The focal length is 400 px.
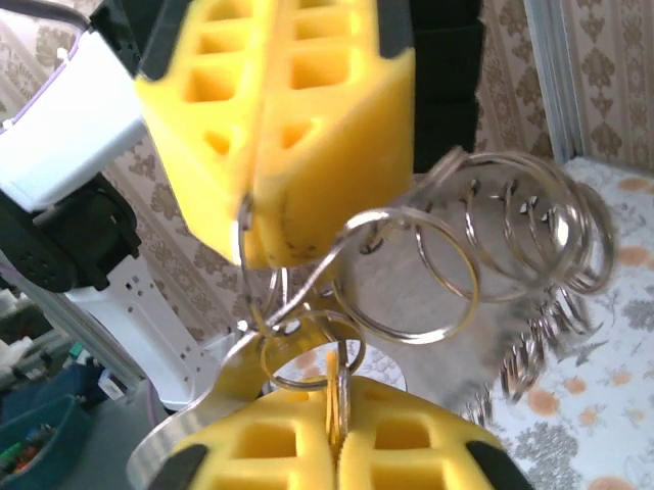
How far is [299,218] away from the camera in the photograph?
0.060 m

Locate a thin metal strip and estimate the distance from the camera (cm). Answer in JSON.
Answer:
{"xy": [333, 393], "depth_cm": 7.4}

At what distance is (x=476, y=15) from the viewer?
11.4cm

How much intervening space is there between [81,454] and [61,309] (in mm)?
277

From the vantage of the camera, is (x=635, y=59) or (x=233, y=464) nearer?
(x=233, y=464)

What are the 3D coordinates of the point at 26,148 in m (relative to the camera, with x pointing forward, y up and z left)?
(0.274, 0.067, 0.211)

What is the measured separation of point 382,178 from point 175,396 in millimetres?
460

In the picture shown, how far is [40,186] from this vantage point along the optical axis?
0.294 metres

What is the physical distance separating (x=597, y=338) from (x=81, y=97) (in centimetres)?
55.4

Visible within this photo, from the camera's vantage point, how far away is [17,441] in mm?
793

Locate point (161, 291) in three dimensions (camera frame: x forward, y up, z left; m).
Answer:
(0.785, -0.092, 0.332)

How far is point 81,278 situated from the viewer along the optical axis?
35.0 centimetres

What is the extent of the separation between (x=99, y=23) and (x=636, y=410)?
534mm

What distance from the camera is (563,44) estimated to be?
711mm

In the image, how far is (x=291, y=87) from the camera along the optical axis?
2.66 inches

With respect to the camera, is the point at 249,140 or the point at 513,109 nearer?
the point at 249,140

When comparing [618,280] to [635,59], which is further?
[635,59]

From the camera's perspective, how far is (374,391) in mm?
81
